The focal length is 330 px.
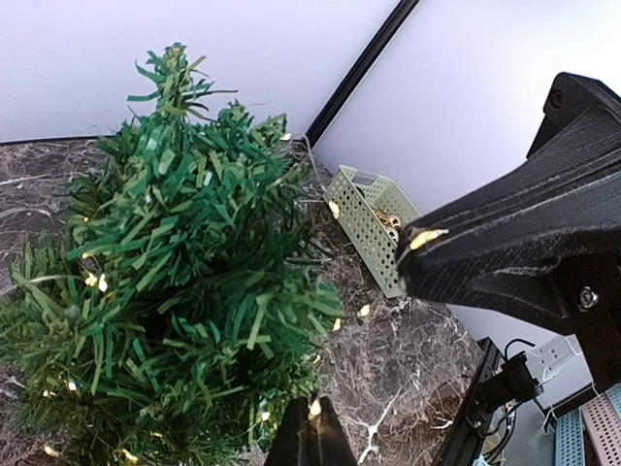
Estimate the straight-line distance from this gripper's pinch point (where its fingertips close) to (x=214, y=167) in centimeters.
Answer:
7.9

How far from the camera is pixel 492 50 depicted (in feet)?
1.961

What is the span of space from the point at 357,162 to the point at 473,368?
59.0 centimetres

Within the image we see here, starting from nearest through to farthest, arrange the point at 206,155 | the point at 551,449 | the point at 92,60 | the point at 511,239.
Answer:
1. the point at 511,239
2. the point at 206,155
3. the point at 92,60
4. the point at 551,449

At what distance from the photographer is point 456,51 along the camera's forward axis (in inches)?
25.73

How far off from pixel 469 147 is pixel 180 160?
0.755 metres

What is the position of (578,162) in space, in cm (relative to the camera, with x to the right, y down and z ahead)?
(7.1, -1.8, 6.3)

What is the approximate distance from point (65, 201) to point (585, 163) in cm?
48.7

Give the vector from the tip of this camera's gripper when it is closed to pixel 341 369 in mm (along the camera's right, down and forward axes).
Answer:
(50, 130, 335)

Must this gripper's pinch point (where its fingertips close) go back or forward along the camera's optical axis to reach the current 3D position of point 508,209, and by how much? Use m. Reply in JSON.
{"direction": "back", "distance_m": 0.027}

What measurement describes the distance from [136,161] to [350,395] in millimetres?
421

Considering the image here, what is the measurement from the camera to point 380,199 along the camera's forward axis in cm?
83.2

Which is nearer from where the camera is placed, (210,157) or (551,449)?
(210,157)

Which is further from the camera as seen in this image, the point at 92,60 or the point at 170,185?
the point at 92,60

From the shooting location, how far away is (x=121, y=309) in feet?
0.284

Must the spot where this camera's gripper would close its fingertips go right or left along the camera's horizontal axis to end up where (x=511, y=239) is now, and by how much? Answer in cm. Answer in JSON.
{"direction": "right", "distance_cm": 4.3}

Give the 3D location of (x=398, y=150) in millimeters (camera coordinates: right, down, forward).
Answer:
(242, -210, 801)

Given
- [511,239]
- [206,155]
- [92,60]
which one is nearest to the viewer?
[511,239]

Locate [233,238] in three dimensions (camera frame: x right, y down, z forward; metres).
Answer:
(-0.025, 0.001, 0.119)

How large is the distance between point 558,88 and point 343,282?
0.490 meters

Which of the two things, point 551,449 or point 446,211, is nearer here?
point 446,211

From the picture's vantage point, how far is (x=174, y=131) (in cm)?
7.8

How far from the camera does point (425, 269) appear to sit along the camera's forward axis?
6.9 centimetres

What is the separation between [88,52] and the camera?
1.223 feet

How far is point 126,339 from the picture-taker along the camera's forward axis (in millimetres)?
82

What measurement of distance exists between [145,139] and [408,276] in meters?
0.068

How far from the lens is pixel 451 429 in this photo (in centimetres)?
44.4
